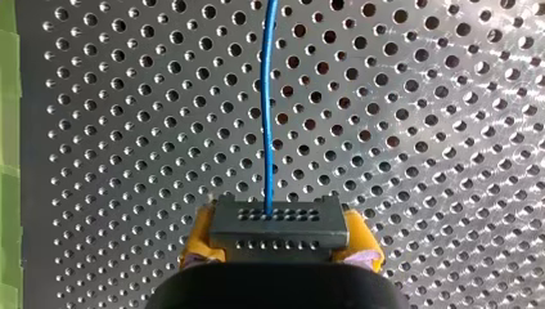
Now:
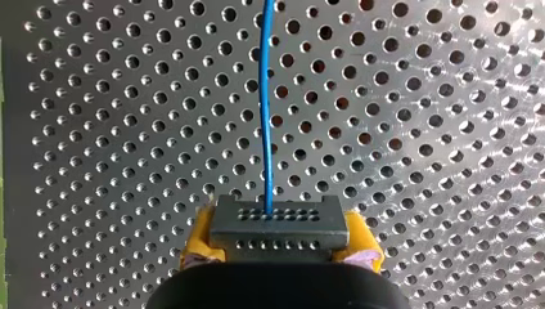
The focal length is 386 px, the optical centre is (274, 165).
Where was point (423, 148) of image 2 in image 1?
[419, 145]
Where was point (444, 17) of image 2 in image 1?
[441, 24]
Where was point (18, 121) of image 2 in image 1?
[35, 115]
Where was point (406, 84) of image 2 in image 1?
[405, 85]
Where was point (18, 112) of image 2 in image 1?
[35, 107]
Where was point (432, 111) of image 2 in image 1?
[428, 111]
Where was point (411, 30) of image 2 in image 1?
[410, 35]
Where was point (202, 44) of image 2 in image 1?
[213, 45]
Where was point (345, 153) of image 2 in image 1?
[346, 149]
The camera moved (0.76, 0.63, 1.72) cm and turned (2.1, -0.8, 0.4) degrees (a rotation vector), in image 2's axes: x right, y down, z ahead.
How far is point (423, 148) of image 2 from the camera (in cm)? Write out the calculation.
Match in image 1: (419, 145)
Lens distortion: small
Corrected for the turn = (419, 145) rotated by (-2.1, 0.8, -0.4) degrees = (425, 158)
Parallax in y = 158 - 148 = 10 px
Pixels from centre = 158 - 165 = -7 px
Depth = (focal length * move down - pixels from centre * move ahead) / parallax = (386 * 0.63 - (-7) * 1.72) / 10 = (243.18 - (-12.04)) / 10 = 255.22 / 10 = 25.5 cm
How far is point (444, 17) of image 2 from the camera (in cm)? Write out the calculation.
Match in image 1: (441, 24)
Lens distortion: small
Corrected for the turn = (441, 24) rotated by (-2.1, 0.8, -0.4) degrees = (444, 38)
Parallax in y = 38 - 17 = 21 px
Pixels from centre = 38 - 165 = -127 px
Depth = (focal length * move down - pixels from centre * move ahead) / parallax = (386 * 0.63 - (-127) * 1.72) / 21 = (243.18 - (-218.44)) / 21 = 461.62 / 21 = 22.0 cm
